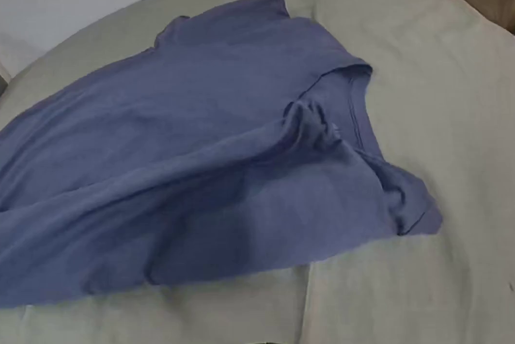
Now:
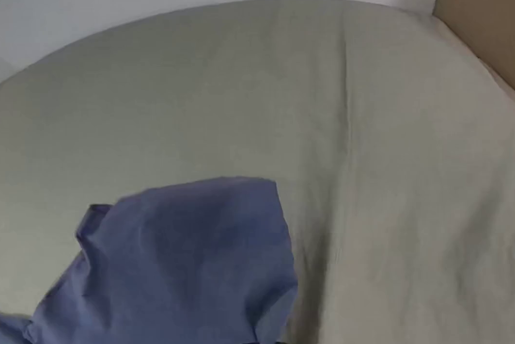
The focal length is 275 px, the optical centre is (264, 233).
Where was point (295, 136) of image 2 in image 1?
[287, 5]
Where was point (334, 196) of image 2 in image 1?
[313, 16]
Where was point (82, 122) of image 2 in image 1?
[140, 32]
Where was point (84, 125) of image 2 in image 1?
[142, 32]
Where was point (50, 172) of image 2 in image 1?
[124, 52]
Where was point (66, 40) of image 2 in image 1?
[91, 17]
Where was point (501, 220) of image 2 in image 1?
[423, 22]
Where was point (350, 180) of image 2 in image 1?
[321, 12]
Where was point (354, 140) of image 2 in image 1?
[322, 3]
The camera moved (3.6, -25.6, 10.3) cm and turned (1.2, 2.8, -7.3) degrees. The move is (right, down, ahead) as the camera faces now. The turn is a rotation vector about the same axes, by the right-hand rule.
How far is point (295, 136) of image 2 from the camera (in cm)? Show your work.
Same point in image 1: (287, 5)
Lens distortion: too large to triangulate
Depth by eye ~ 24.3 cm
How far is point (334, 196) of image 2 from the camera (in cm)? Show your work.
Same point in image 1: (313, 16)
Lens distortion: too large to triangulate
Depth by eye ~ 20.9 cm
